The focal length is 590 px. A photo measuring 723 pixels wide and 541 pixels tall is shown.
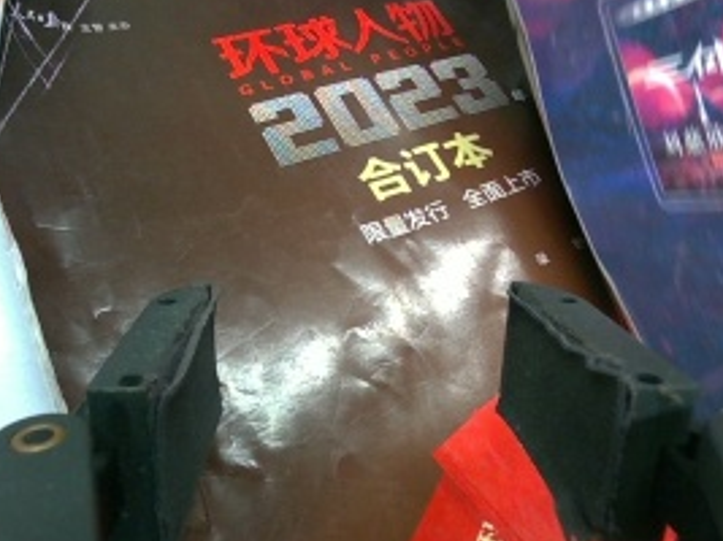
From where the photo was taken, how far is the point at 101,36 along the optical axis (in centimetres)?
16.0

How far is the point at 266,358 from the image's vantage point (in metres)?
0.126

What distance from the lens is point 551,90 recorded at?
6.70 inches

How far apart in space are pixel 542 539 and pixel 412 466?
29 millimetres

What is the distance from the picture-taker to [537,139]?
0.587 ft

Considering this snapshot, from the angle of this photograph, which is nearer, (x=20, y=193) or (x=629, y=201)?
(x=20, y=193)

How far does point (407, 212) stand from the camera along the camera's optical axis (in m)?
0.155

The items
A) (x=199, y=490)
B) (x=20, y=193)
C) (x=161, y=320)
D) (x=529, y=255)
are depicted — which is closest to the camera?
(x=161, y=320)

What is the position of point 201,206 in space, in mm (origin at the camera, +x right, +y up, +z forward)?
(-39, 15, 141)

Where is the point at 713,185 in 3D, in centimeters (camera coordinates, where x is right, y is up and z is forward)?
(8.3, 2.0, 14.6)

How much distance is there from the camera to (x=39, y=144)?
13.7 cm

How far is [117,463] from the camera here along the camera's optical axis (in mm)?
66

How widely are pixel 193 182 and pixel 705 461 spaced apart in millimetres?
119

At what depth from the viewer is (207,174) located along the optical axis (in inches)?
5.75

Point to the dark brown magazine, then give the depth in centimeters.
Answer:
(310, 296), 13.6 centimeters

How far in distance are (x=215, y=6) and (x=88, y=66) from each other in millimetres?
45

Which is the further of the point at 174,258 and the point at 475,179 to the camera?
the point at 475,179
